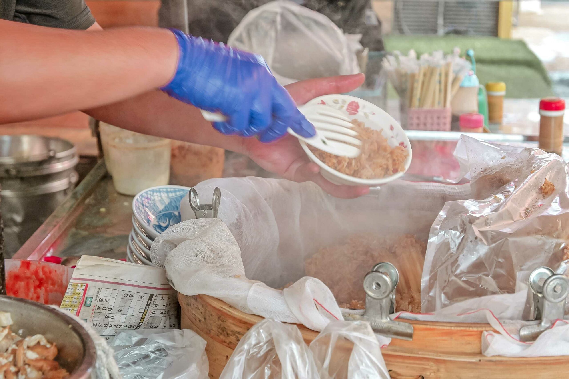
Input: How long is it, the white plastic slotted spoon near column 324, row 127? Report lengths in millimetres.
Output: 200mm
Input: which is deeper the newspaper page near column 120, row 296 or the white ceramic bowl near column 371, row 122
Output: the white ceramic bowl
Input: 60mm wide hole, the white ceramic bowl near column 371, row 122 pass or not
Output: no
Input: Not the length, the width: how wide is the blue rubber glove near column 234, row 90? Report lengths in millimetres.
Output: 90mm
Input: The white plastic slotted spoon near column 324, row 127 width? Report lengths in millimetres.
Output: 53mm
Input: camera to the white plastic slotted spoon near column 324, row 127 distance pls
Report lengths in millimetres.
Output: 949mm
